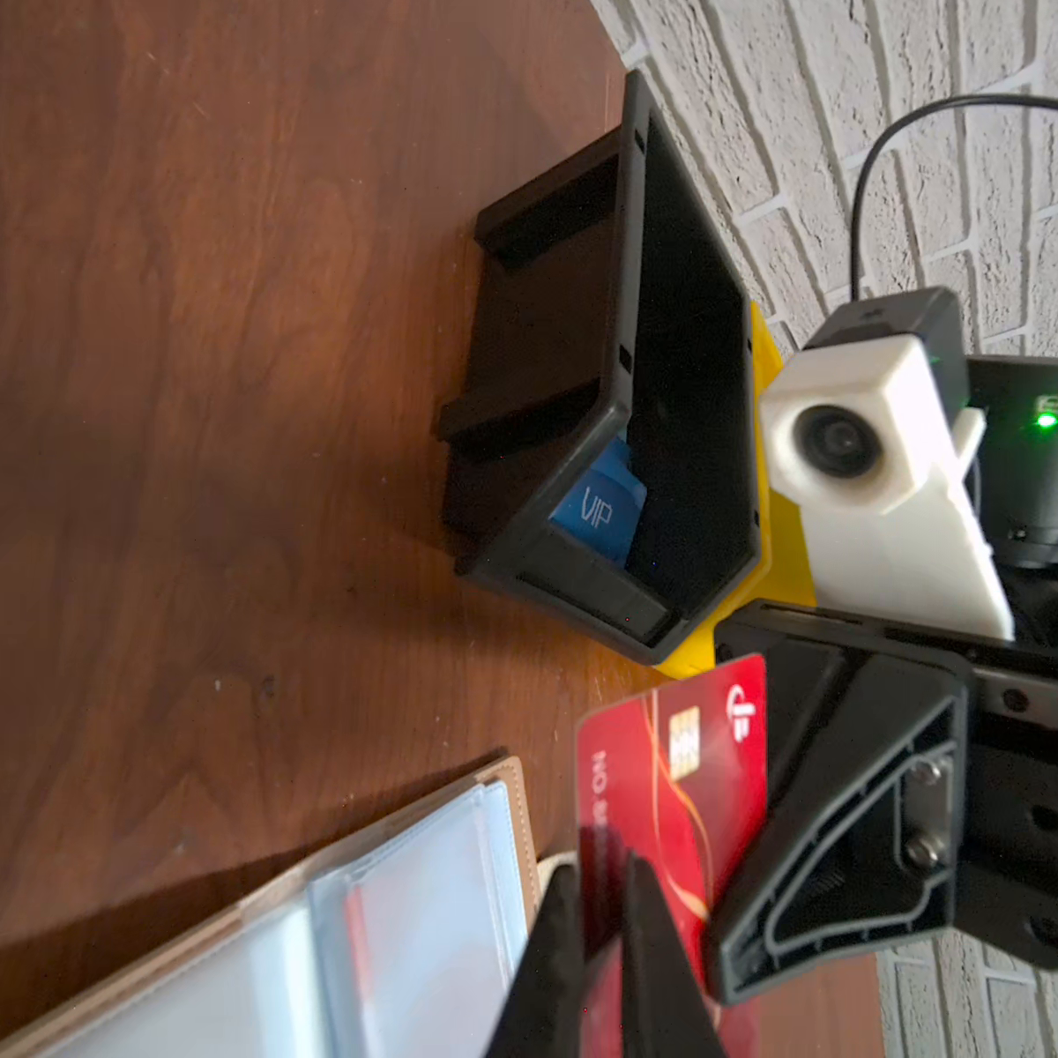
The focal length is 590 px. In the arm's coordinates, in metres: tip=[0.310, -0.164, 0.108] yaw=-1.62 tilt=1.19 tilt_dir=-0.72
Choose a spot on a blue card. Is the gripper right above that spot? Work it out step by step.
Blue card: at (593, 518)
Going straight down, the gripper lands at: (252, 855)
Offset right in the image ≈ 0.109 m
Offset up in the image ≈ 0.114 m
Image right, in the arm's axes = (cos(yaw), sin(yaw)) = (cos(-1.62), sin(-1.62)) = (-0.049, -0.999)
Image up, in the arm's axes = (-sin(yaw), cos(yaw)) = (0.999, -0.049)
Move = offset right × image right + offset up × image up = 0.109 × (-0.049, -0.999) + 0.114 × (0.999, -0.049) = (0.109, -0.114) m
New position = tip + move = (0.310, -0.164) + (0.109, -0.114) = (0.419, -0.278) m
Distance to move = √(0.109² + (-0.114)²) = 0.158 m
Lined up (within 0.02 m)? 0.158 ≥ 0.02, so no
